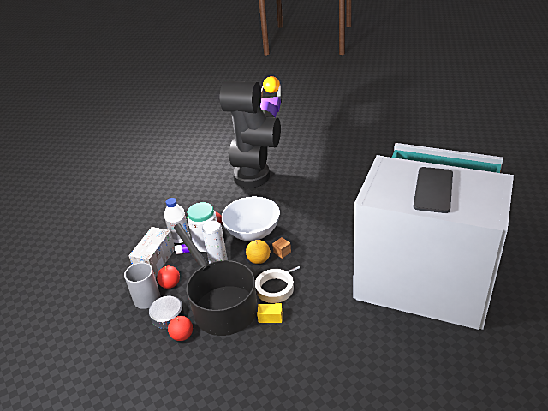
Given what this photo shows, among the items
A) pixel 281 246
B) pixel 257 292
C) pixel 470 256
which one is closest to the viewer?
pixel 470 256

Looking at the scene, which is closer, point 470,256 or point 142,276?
point 470,256

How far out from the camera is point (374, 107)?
2166mm

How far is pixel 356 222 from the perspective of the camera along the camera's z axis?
121.5 cm

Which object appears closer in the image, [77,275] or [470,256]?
[470,256]

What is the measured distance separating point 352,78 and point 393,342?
1450 mm

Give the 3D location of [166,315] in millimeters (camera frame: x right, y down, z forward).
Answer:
(-268, 275, 1332)

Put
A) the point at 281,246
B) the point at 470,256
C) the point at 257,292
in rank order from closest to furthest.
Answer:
1. the point at 470,256
2. the point at 257,292
3. the point at 281,246

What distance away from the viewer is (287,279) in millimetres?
1421

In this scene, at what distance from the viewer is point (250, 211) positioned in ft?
5.420

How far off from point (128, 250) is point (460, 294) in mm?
942

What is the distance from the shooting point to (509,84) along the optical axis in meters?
2.228

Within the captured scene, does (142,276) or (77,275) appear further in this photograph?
(77,275)

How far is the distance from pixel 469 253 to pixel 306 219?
595mm

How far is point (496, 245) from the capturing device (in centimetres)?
110.2

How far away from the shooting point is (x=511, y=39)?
8.499 feet

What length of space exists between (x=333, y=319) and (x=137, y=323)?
50.0 cm

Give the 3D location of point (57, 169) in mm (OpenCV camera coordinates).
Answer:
(-805, -132, 1984)

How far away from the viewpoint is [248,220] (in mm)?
1646

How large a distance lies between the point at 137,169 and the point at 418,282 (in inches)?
44.55

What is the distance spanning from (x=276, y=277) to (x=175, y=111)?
110.9 centimetres

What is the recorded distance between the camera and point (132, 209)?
1.753m

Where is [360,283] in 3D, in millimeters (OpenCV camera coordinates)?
(216, 195, 1326)
